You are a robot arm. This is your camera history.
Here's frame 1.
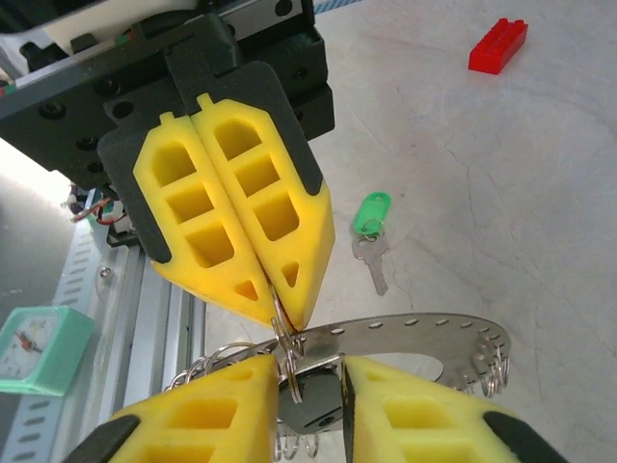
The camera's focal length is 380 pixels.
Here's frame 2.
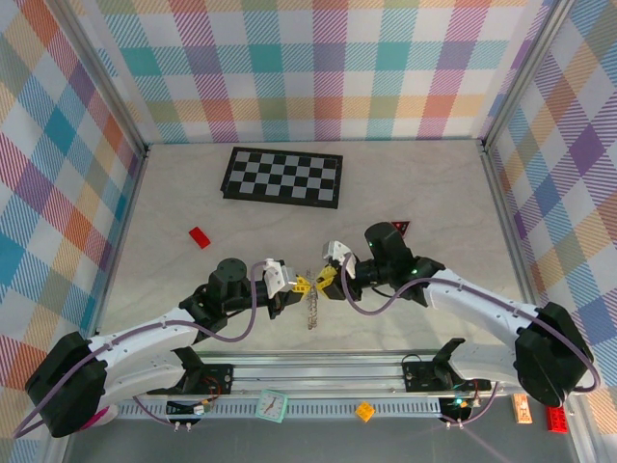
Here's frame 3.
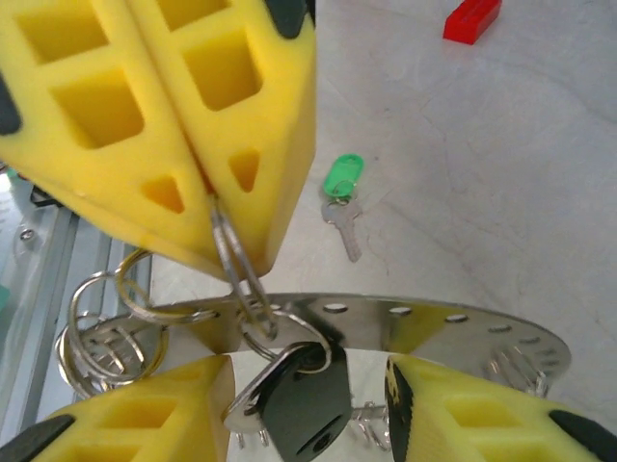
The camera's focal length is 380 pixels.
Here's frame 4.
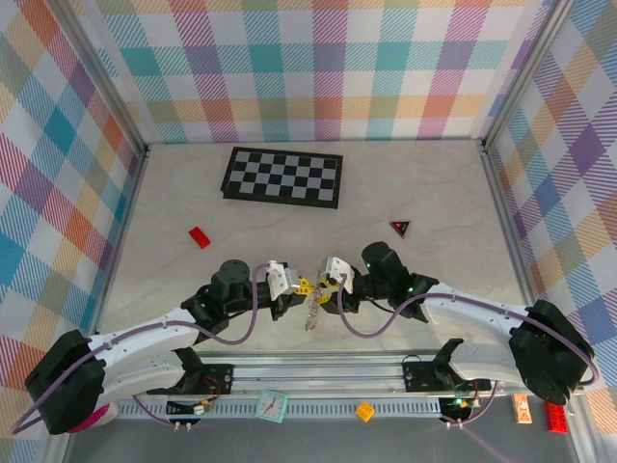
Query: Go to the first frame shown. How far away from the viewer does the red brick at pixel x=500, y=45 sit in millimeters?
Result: Close to 375 millimetres.
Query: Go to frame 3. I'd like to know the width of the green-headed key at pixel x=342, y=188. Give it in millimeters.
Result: Something like 23 millimetres.
